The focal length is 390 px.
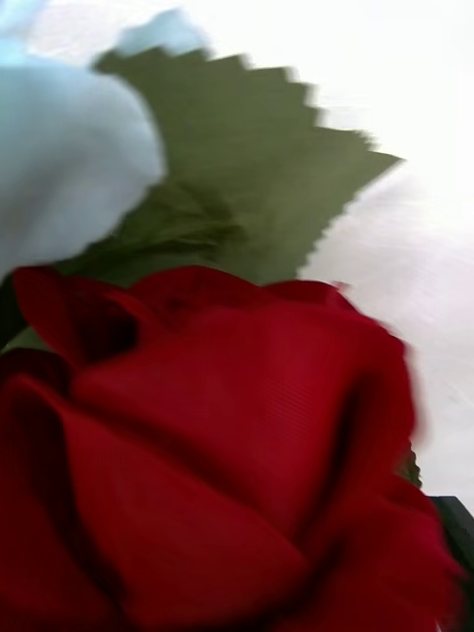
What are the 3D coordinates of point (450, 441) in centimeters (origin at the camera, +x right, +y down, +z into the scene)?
(6.0, 3.4, 10.5)

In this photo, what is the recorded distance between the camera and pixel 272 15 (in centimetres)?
9.1

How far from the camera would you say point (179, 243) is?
0.103 meters

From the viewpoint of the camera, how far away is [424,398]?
0.105 metres

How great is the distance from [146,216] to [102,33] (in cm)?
4.6

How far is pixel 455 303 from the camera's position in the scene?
3.79 inches

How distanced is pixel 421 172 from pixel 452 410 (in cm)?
6.2

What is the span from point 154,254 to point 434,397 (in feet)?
0.279

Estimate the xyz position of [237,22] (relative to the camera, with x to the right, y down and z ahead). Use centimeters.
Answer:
(0.1, -7.1, 9.2)

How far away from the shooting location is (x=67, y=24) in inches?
3.81

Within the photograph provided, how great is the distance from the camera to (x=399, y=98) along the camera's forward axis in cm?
9.1

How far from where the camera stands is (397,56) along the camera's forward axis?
0.090 metres

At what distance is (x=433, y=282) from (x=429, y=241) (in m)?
0.010

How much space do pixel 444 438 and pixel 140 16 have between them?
0.443 ft

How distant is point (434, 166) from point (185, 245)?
0.212 ft

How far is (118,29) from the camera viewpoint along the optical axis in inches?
3.78

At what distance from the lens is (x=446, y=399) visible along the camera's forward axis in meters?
0.102

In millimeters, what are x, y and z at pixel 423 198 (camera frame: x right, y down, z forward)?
(47, -29, 95)
